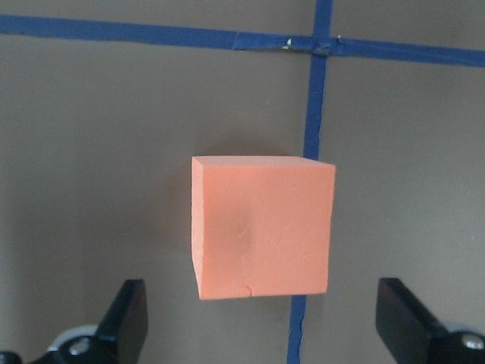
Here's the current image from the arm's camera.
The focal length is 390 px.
In the end effector's frame, what is the left/right and up/down move toward the orange block in meters?
right 0.001 m, up 0.029 m
The orange block: how far in front of the fingers, along the direction the hand points in meters?
0.019 m
